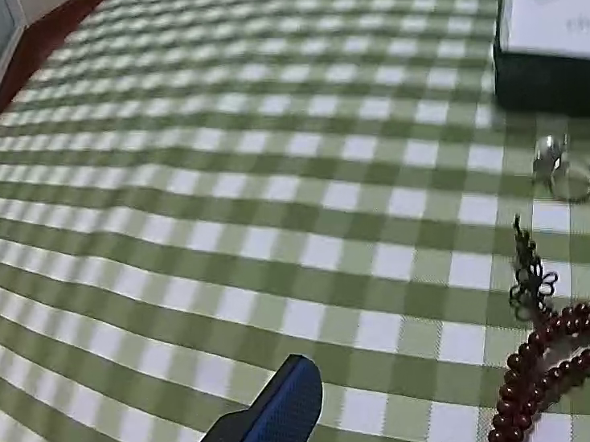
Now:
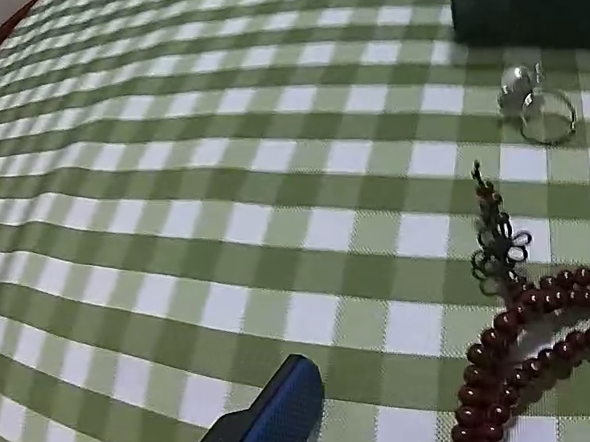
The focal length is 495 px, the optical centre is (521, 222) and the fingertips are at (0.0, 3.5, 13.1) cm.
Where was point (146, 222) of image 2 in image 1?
[225, 242]
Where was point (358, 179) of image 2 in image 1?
[417, 222]
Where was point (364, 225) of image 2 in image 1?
[422, 260]
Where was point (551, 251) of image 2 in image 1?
[571, 289]
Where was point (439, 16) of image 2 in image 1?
[481, 80]
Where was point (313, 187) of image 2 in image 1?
[378, 226]
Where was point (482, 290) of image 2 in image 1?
[517, 316]
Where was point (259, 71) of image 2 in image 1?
[324, 119]
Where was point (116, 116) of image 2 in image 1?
[188, 145]
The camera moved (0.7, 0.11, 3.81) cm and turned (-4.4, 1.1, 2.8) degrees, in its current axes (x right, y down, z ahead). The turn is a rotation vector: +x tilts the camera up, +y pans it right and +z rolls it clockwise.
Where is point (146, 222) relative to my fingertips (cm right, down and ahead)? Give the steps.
Match in image 1: (225, 242)
Lens distortion: too large to triangulate
Estimated depth ≈ 13.7 cm
Right of the camera ≈ -13.2 cm
Down from the camera ≈ 0.0 cm
From the fingertips = (right, down, depth) - fingertips = (-13.2, 0.0, 13.7) - (0.0, 3.5, 13.1) = (-13.2, -3.5, 0.6) cm
Between the fingers? no
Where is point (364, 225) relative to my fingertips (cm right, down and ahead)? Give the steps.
Match in image 1: (422, 260)
Lens distortion: too large to triangulate
Estimated depth ≈ 14.2 cm
Right of the camera ≈ -4.7 cm
Down from the camera ≈ 0.1 cm
From the fingertips = (right, down, depth) - fingertips = (-4.7, 0.1, 14.2) - (0.0, 3.5, 13.1) = (-4.7, -3.4, 1.1) cm
Between the fingers? no
